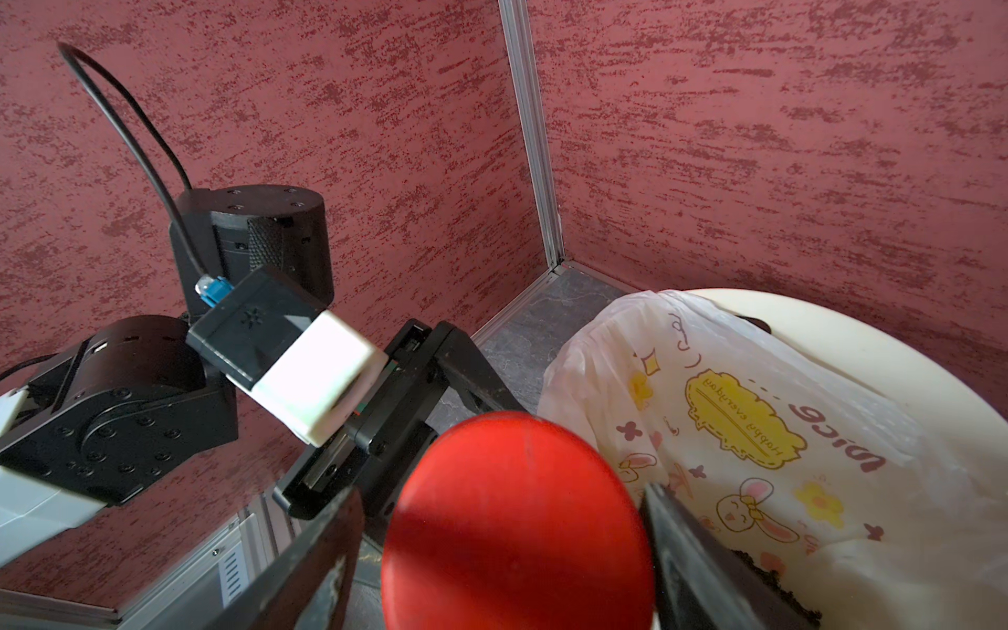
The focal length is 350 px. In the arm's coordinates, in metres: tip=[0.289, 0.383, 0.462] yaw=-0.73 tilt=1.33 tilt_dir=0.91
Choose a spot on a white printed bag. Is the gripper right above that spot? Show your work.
White printed bag: at (763, 437)
Spot straight below the gripper: (500, 510)
Error right in the picture ≈ 0.178 m
Error up in the picture ≈ 0.137 m
Picture right, in the arm's axes = (cos(yaw), sin(yaw)) = (cos(-0.73), sin(-0.73)) = (0.745, -0.667)
Picture up, in the arm's axes = (-sin(yaw), cos(yaw)) = (0.667, 0.745)
Move = error right · picture right + error up · picture up = 0.178 · (0.745, -0.667) + 0.137 · (0.667, 0.745) = (0.224, -0.017) m
New position = tip + move = (0.289, 0.383) + (0.224, -0.017) = (0.513, 0.366) m
Distance to move = √(0.224² + (-0.017)²) = 0.225 m
Lined up (within 0.02 m)? 0.225 ≥ 0.02, so no
